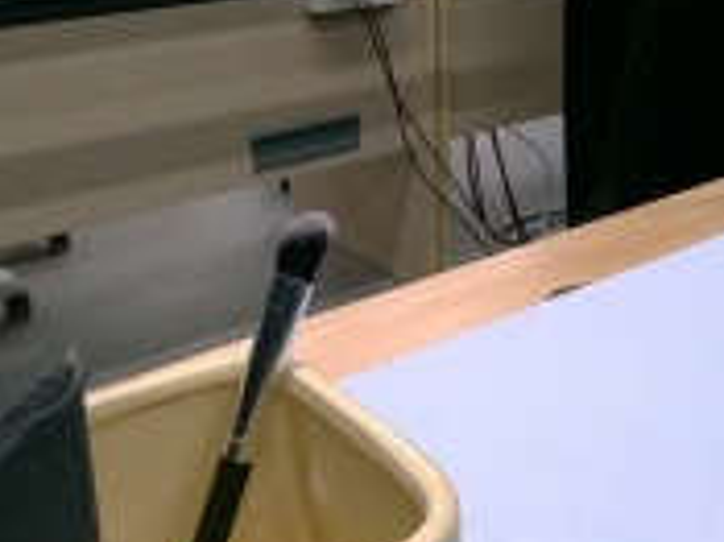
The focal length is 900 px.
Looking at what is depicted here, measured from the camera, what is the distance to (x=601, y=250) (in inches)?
22.07

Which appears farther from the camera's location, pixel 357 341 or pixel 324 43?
pixel 324 43

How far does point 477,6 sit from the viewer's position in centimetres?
167.7

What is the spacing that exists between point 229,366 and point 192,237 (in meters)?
2.066

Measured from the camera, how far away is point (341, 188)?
203.9 centimetres

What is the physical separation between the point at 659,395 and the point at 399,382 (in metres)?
0.112

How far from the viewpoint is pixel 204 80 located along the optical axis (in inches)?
57.17

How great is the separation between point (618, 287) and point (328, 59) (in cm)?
115.8

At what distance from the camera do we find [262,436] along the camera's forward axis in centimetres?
19.3

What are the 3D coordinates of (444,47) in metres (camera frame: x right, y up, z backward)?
(0.154, 0.405, -1.666)

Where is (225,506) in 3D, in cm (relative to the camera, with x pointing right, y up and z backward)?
(-2.8, -4.9, -18.6)

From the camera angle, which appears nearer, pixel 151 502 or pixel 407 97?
pixel 151 502

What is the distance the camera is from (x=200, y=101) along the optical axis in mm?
1462

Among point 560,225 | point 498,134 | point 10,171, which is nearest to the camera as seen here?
point 10,171

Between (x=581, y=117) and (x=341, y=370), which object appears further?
(x=581, y=117)

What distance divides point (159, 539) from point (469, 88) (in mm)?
1611

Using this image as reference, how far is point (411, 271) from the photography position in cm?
187.9

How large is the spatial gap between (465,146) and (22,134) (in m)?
0.861

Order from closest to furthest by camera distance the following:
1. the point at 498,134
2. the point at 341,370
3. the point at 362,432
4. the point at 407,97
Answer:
the point at 362,432 → the point at 341,370 → the point at 407,97 → the point at 498,134

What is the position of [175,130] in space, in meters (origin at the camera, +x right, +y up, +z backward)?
(-0.292, 0.220, -1.462)

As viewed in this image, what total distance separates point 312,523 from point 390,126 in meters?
1.514

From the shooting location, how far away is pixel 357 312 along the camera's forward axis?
0.498 meters

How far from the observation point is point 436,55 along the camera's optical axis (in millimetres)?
1662
